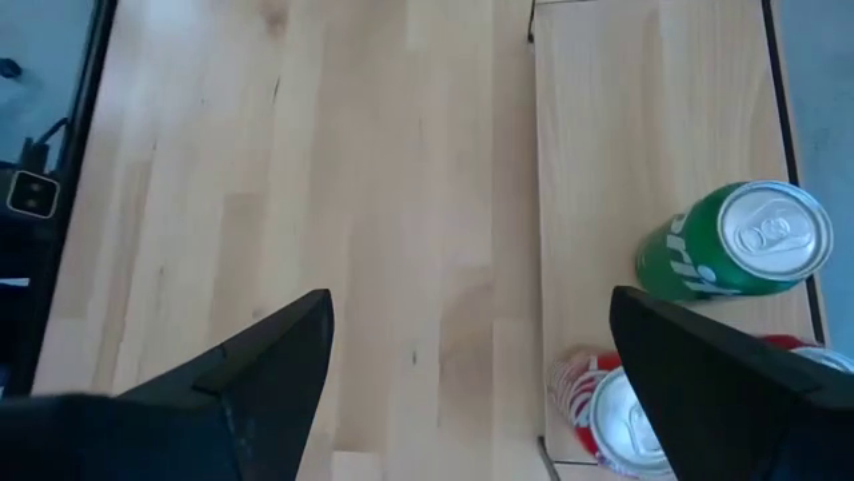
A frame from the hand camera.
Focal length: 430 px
the silver can at (623, 434) offset from fingertips along pointing direction: 7.2 cm
fingertips to the canned beverage at (591, 393): 7.6 cm right, 9.8 cm down and 8.7 cm forward
the green can at (749, 242) distance (gripper tips): 20.1 cm
jaw alignment to the silver can at (623, 434): 8.9 cm right and 11.1 cm down
